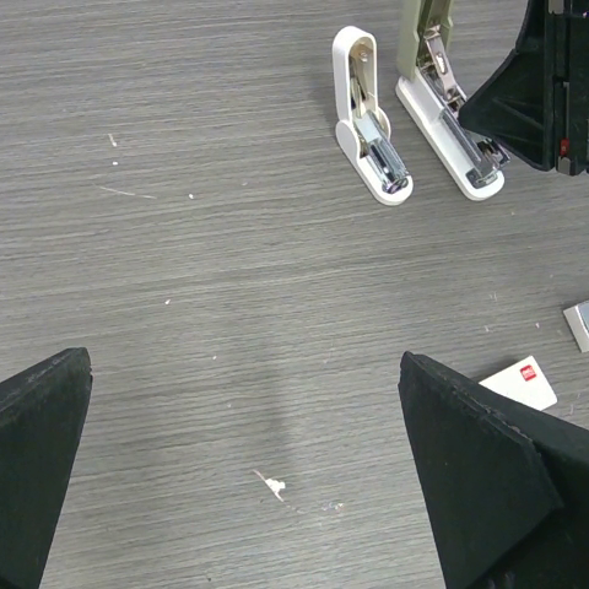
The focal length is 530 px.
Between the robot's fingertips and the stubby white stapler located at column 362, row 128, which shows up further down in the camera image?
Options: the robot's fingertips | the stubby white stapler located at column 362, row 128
the robot's fingertips
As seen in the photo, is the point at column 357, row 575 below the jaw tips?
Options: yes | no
yes
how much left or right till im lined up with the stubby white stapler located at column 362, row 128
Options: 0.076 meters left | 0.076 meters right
0.076 meters right
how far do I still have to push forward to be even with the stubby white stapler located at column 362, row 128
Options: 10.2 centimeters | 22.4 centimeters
22.4 centimeters
